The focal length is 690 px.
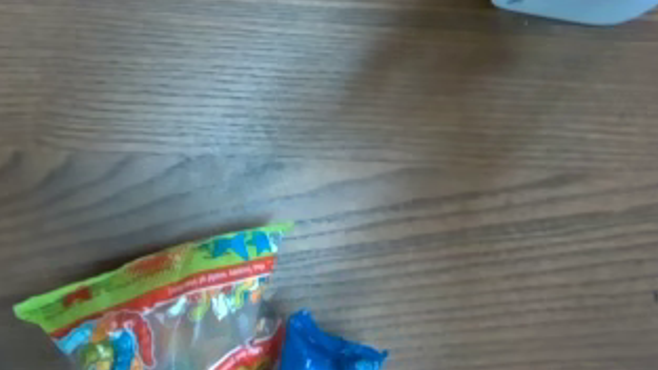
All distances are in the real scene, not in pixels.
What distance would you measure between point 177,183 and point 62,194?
6.5cm

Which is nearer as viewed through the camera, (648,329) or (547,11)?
(547,11)

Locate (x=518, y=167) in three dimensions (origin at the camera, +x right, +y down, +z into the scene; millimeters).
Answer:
(111, -11, 435)

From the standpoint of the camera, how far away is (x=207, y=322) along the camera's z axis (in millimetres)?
334

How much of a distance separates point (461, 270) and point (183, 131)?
0.602 ft

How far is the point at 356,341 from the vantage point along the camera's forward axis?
406mm

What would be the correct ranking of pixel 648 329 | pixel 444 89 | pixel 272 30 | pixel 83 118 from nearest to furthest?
1. pixel 83 118
2. pixel 272 30
3. pixel 444 89
4. pixel 648 329

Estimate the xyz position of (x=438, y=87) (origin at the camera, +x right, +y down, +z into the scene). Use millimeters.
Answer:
(63, -58, 422)

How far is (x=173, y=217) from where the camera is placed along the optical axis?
37.8 cm

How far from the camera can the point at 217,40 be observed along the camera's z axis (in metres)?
0.39

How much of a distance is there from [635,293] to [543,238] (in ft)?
0.23

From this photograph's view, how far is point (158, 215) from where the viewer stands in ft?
1.23

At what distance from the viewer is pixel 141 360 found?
315 mm

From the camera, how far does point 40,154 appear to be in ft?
1.18

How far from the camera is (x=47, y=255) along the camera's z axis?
1.177 ft

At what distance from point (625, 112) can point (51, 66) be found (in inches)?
13.68

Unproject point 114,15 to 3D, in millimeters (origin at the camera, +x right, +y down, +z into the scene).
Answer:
(-121, -96, 370)

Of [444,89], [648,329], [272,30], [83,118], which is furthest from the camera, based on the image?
[648,329]

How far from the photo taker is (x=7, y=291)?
0.35m

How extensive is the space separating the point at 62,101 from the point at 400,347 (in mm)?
241

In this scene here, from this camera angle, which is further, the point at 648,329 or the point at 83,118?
the point at 648,329

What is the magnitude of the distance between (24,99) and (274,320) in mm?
183

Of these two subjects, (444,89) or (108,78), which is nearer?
(108,78)
